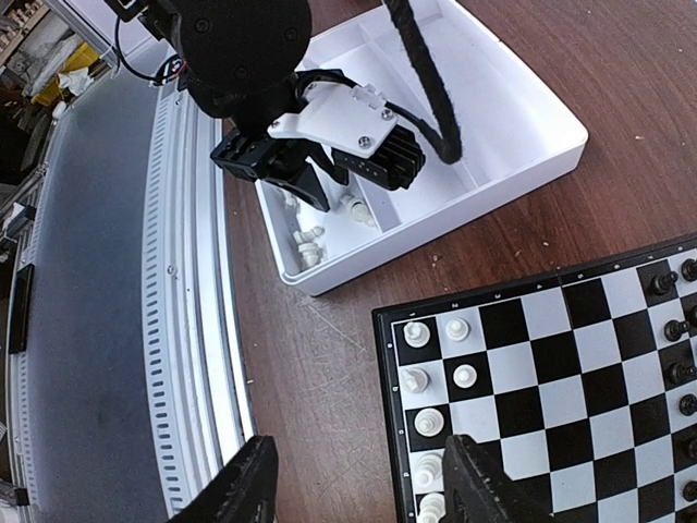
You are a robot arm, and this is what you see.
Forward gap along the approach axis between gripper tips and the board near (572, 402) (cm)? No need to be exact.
9
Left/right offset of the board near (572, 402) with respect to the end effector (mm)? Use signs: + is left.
-146
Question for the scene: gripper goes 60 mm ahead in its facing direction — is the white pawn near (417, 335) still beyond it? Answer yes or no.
yes
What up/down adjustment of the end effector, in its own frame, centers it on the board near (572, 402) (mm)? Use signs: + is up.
-85
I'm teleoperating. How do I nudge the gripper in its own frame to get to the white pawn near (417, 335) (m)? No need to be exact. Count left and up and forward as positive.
-0.04, -0.06, 0.14
